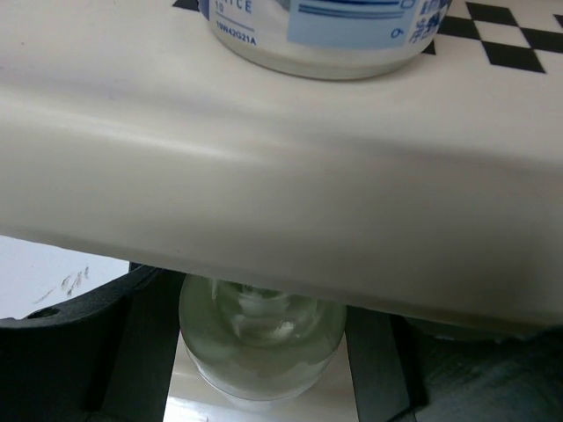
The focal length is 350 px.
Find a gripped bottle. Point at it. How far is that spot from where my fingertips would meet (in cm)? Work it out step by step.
Where the fingertips would meet: at (266, 254), depth ≈ 14.9 cm
Gripped bottle: at (260, 343), depth ≈ 11.5 cm
Forward = object depth − fingertip depth = 11.5 − 14.9 = -3.4 cm
Right of the fingertips ≈ -0.1 cm
Down from the fingertips ≈ 2.6 cm
Straight-line distance = √(forward² + right² + down²) = √((-3.4)² + (-0.1)² + 2.6²) = 4.3 cm
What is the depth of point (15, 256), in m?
0.277
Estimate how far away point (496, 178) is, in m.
0.049
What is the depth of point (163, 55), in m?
0.060
